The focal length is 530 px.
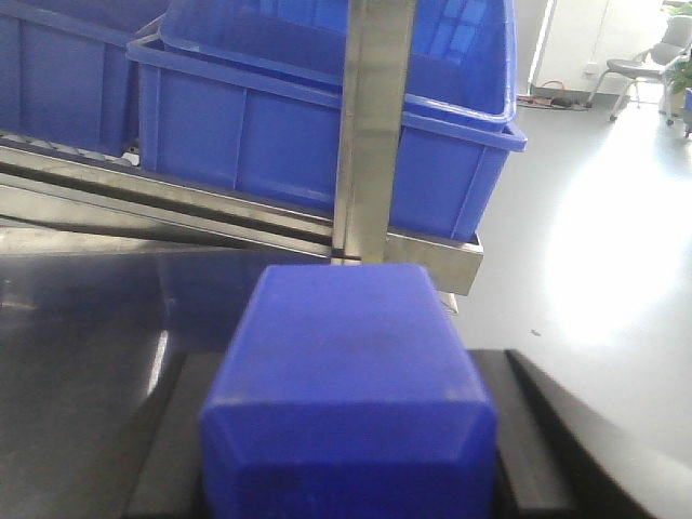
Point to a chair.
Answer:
(639, 56)

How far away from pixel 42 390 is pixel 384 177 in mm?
364

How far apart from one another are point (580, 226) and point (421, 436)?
8.162 ft

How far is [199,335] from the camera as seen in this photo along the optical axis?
1.552 ft

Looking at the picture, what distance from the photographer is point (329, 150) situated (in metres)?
0.643

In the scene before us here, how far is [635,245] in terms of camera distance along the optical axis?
2.233 meters

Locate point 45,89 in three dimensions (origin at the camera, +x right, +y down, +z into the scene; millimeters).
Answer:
(-373, -189, 671)

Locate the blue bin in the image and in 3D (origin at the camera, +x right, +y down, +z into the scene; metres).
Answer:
(271, 151), at (-0.090, -0.108, 0.647)

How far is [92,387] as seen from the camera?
0.409 metres

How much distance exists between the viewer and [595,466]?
7.2 cm

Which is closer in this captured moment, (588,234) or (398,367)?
(398,367)

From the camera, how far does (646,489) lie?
0.066 metres

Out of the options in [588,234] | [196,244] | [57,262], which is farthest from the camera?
[588,234]

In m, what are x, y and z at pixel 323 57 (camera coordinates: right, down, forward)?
(-0.035, -0.286, 0.838)

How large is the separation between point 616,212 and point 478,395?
8.942ft

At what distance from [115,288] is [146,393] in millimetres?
157

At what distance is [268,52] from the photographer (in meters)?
0.818

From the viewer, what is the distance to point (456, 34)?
0.856m

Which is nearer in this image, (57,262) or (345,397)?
(345,397)
